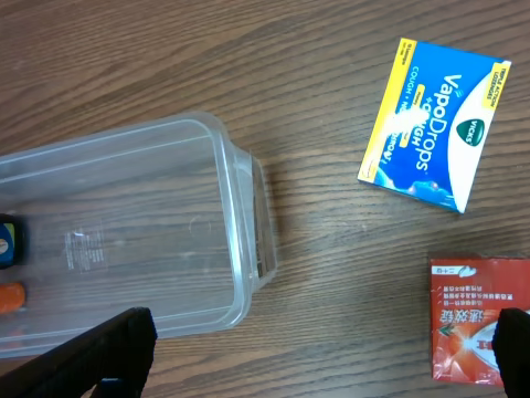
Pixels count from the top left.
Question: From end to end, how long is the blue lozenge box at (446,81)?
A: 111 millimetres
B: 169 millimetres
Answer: A: 111 millimetres

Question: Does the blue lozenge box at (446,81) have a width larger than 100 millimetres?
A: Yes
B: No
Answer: B: No

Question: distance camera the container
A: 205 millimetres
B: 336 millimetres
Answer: B: 336 millimetres

